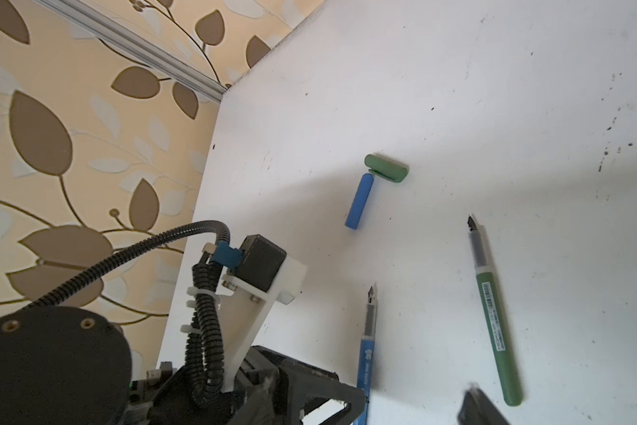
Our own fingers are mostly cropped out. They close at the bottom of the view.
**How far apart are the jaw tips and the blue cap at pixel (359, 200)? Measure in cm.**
approximately 26.2 centimeters

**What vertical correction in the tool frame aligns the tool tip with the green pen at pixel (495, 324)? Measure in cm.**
down 6.6 centimeters

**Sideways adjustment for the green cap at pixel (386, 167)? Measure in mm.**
right 24 millimeters

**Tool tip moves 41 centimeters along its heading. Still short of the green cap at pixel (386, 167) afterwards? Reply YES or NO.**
NO

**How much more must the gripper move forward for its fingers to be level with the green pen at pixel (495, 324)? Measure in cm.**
approximately 10.3 centimeters

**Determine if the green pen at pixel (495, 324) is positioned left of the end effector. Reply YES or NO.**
NO

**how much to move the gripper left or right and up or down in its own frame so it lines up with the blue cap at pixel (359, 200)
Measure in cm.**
left 0.4 centimeters and down 4.7 centimeters

